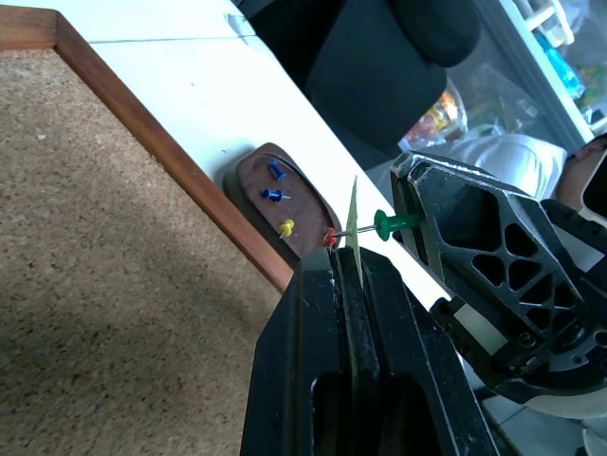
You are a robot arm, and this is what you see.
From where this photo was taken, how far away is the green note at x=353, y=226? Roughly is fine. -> 10 cm.
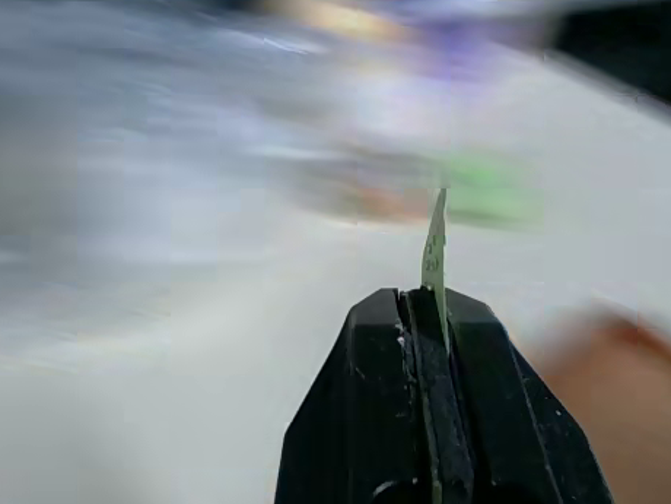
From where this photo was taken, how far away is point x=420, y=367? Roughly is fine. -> 7 cm.
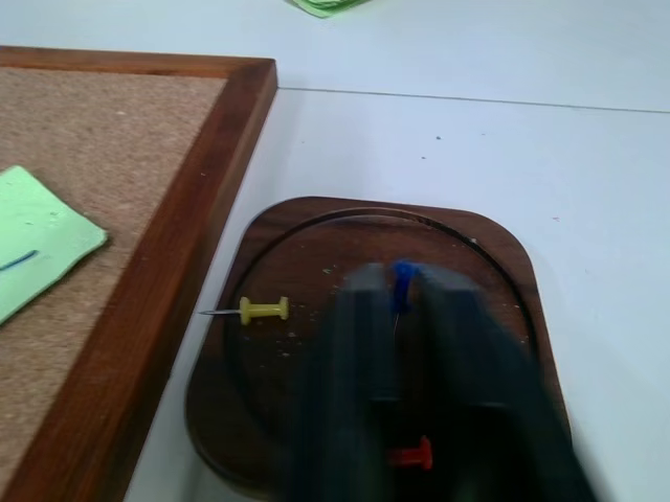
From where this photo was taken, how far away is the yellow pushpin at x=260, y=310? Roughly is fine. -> 12 cm.
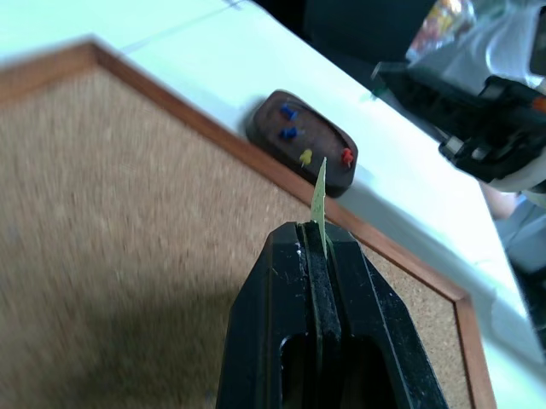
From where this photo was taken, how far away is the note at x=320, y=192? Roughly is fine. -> 11 cm.
